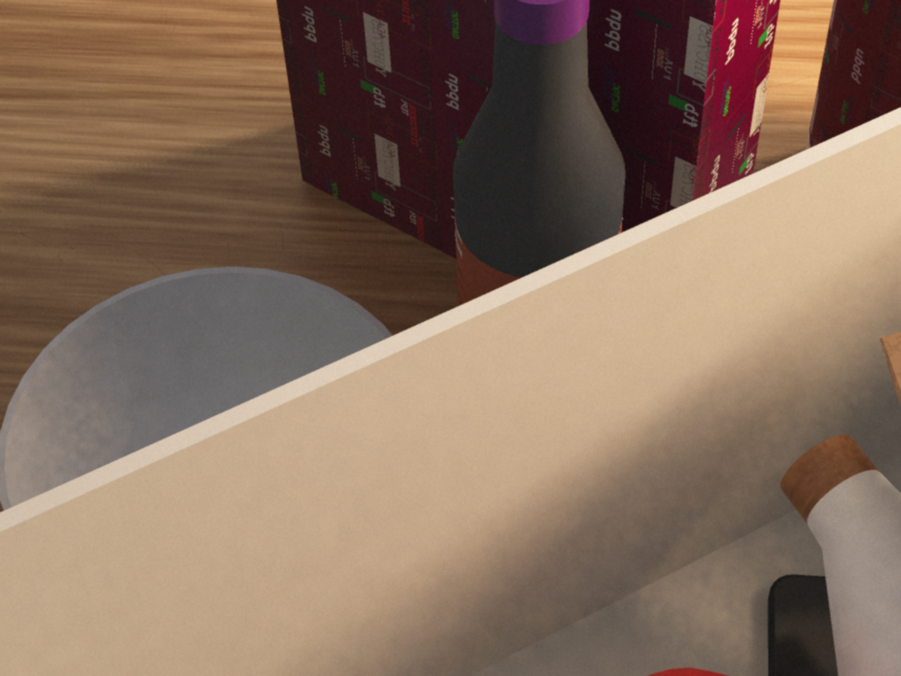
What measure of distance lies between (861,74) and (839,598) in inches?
8.64

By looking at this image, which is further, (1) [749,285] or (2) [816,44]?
(2) [816,44]

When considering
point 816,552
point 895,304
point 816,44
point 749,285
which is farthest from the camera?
point 816,44

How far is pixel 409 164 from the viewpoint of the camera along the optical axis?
75.9cm

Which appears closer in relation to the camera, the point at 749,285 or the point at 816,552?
the point at 749,285

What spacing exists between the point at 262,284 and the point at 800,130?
0.863 ft

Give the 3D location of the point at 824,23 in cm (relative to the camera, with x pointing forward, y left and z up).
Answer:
(86.9, -17.8, 15.0)

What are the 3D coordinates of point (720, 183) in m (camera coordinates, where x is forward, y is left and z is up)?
(0.688, -0.102, 0.058)

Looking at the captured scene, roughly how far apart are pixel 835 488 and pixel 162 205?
0.349 meters

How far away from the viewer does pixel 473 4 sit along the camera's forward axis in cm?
66.0

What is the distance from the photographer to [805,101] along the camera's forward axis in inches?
33.06

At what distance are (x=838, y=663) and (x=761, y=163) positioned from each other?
296 mm

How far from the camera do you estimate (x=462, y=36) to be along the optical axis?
0.677 meters

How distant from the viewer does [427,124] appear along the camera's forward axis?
73.1 centimetres

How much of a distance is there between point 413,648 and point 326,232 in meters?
0.233

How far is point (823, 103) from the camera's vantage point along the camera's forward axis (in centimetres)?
74.1

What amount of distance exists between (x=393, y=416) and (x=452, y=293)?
0.269 metres

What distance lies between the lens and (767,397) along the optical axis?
2.051 feet

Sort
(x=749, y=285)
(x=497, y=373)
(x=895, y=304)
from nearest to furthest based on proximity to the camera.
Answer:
(x=497, y=373)
(x=749, y=285)
(x=895, y=304)

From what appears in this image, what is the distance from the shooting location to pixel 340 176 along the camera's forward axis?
79.8cm

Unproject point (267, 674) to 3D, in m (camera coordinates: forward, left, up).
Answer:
(0.593, 0.059, -0.109)

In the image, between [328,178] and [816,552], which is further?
[328,178]

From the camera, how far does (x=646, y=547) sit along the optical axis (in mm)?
666
